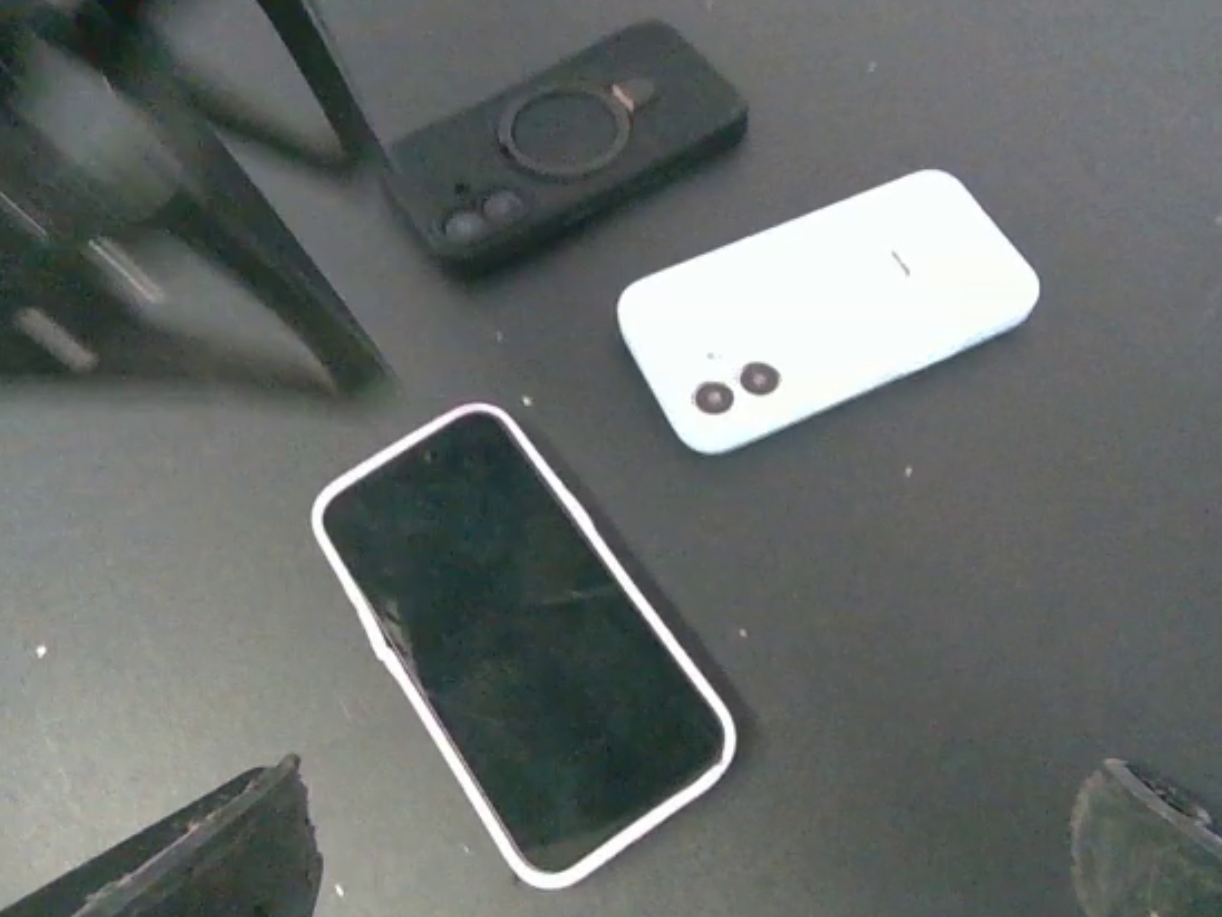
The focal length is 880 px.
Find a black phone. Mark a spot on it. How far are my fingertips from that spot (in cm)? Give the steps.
Where the fingertips would meet: pixel (694, 811), depth ≈ 9.6 cm
Black phone: pixel (616, 119), depth ≈ 36.5 cm
Ahead = object depth − fingertip depth = 36.5 − 9.6 = 26.9 cm
Right of the fingertips ≈ -2.5 cm
Down from the fingertips ≈ -19.6 cm
Straight-line distance = √(ahead² + right² + down²) = √(26.9² + (-2.5)² + (-19.6)²) = 33.4 cm
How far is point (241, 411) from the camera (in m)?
0.322
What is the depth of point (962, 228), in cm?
33.9
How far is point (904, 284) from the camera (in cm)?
32.9
